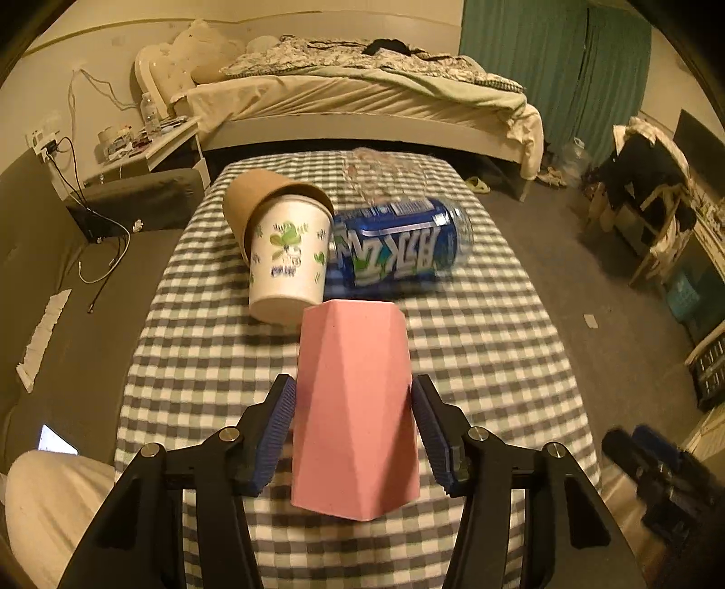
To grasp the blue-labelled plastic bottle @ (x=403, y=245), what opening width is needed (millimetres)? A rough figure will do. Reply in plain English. Looks like 62 millimetres.
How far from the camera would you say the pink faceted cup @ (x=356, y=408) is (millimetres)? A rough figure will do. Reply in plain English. 93 millimetres or so.
